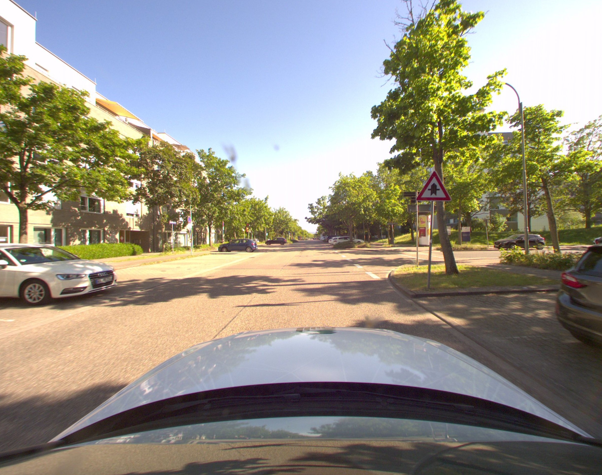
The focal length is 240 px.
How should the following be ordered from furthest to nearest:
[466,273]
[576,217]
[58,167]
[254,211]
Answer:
[576,217] → [254,211] → [58,167] → [466,273]

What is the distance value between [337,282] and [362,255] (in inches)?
463

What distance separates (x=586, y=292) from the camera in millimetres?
2638

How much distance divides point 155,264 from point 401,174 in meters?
14.5

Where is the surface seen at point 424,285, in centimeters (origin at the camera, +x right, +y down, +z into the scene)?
(330, 126, 631)

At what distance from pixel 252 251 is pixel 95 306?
67.4 feet

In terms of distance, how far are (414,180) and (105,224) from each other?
3394 centimetres

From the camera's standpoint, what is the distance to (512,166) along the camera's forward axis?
43.8ft

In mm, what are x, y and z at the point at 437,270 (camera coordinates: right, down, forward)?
(5275, 1243, 9072)

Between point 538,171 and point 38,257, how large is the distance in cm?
2150

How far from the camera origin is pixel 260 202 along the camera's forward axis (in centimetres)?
4746

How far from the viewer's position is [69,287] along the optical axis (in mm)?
6166

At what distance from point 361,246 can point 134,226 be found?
78.1ft

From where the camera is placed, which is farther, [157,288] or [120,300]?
[157,288]

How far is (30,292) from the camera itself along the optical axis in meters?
6.15

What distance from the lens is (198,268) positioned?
41.3ft

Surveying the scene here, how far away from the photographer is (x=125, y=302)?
6.14 m

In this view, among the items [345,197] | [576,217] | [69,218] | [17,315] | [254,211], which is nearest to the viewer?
[17,315]

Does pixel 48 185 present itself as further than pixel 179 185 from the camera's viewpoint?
No

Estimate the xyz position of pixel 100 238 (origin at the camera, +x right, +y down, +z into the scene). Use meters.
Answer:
(-16.78, 0.05, 21.15)

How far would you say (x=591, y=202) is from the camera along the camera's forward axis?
31450 millimetres

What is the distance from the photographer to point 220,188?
1012 inches

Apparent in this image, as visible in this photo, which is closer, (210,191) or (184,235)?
(210,191)
